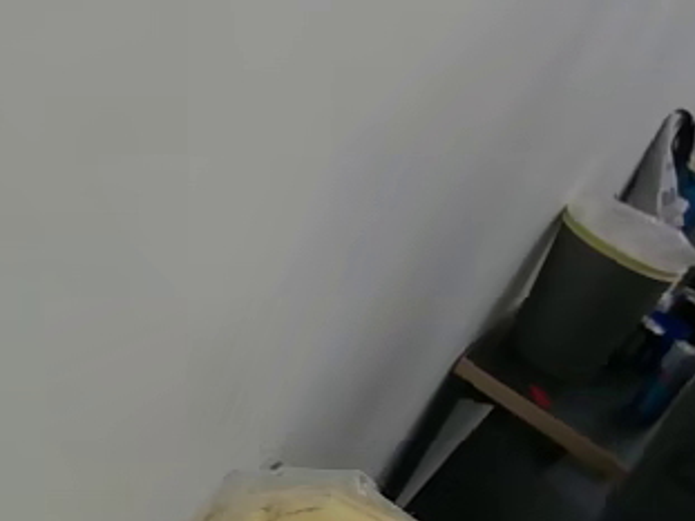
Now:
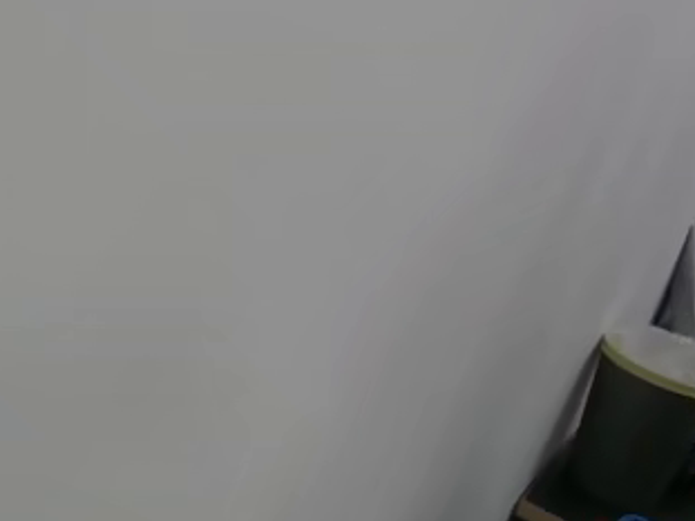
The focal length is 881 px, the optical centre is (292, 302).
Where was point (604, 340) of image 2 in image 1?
[566, 211]
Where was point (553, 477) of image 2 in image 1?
[495, 341]
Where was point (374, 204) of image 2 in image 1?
out of view
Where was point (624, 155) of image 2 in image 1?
[626, 4]
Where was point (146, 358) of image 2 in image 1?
[95, 58]
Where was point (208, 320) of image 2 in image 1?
[172, 36]
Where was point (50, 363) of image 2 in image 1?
out of view
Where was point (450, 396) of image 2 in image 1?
[414, 222]
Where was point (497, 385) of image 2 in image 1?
[460, 226]
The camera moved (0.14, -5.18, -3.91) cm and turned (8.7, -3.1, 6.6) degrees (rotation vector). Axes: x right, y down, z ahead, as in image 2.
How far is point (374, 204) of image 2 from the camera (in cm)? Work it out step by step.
Same point in image 1: out of view, so can't triangulate
Depth by eye ≈ 47.4 cm
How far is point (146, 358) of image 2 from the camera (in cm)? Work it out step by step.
Same point in image 1: (95, 58)
Lens distortion: small
Corrected for the turn = (95, 58) rotated by (-8.7, 3.1, -6.6) degrees = (131, 219)
Shift in y = 219 - 358 = -139 px
Pixels from centre = 219 - 302 = -83 px
Depth = (focal length * move down - pixels from centre * move ahead) / shift = (881 * (-5.18) - (-83) * (-3.91)) / (-139) = (-4563.58 - 324.53) / (-139) = -4888.11 / (-139) = 35.2 cm
